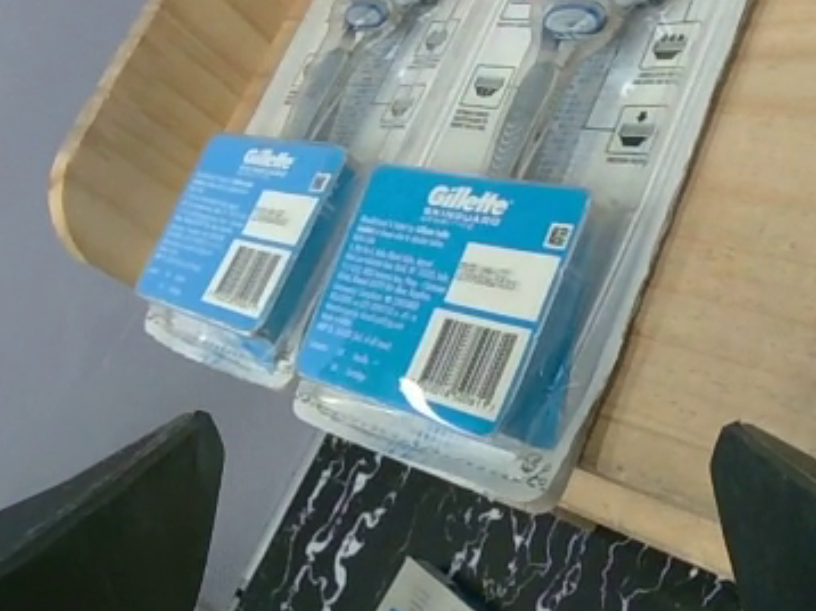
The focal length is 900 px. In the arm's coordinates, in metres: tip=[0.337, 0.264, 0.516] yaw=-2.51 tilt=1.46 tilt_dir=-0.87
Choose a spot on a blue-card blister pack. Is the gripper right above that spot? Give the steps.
Blue-card blister pack: at (238, 263)
Spot straight below the gripper: (641, 556)
Error right in the image ≈ -0.125 m
Error up in the image ≈ 0.120 m
Image right, in the arm's axes = (cos(yaw), sin(yaw)) = (cos(-2.51), sin(-2.51)) = (-0.807, -0.590)
Image up, in the arm's axes = (-sin(yaw), cos(yaw)) = (0.590, -0.807)
Move = error right × image right + error up × image up = -0.125 × (-0.807, -0.590) + 0.120 × (0.590, -0.807) = (0.172, -0.023) m
Target = tip + move = (0.337, 0.264) + (0.172, -0.023) = (0.509, 0.241) m
Distance to move = √(0.172² + (-0.023)²) = 0.174 m
Lined up (within 0.02 m)? 0.174 ≥ 0.02, so no
